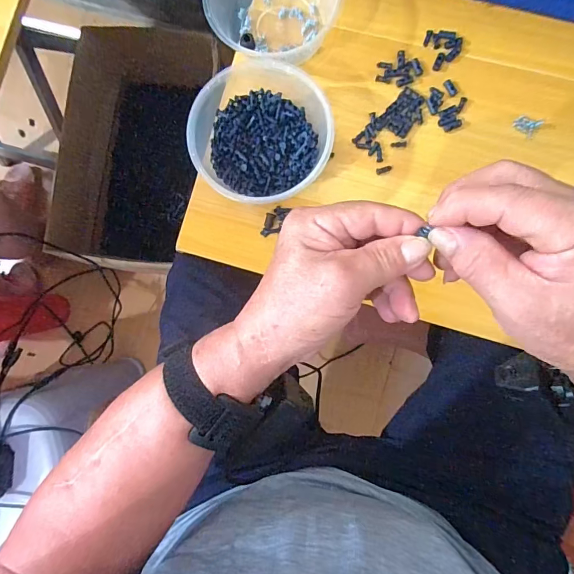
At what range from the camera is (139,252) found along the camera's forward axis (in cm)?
101.3

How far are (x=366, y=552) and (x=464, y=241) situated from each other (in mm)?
202

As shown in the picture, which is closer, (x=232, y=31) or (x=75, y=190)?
(x=232, y=31)

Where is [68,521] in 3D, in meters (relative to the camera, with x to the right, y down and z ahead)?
(-0.128, 0.138, 0.231)

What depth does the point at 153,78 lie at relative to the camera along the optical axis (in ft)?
2.979

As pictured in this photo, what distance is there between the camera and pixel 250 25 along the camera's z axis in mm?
450

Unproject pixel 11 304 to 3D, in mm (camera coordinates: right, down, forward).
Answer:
(-610, 39, 874)

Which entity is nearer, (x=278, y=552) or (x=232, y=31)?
(x=278, y=552)

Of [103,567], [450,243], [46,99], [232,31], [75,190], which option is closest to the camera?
[450,243]

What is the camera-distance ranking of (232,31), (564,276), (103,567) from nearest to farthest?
(564,276)
(103,567)
(232,31)

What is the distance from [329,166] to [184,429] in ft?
1.034

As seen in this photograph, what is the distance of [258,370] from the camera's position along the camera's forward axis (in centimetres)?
23.1

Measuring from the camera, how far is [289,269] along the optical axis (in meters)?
0.219

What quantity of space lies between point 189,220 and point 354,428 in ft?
2.241

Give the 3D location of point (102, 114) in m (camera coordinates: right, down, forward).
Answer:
(-0.408, -0.381, 0.871)

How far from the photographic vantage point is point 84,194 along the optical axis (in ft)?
2.955

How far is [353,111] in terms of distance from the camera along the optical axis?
434 millimetres

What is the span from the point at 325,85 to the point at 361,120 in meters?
0.056

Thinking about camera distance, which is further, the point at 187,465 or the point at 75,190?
the point at 75,190

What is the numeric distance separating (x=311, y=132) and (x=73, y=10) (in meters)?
0.835

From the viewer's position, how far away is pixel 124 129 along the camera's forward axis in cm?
91.8

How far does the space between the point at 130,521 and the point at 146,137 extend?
35.75 inches

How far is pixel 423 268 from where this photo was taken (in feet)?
0.767
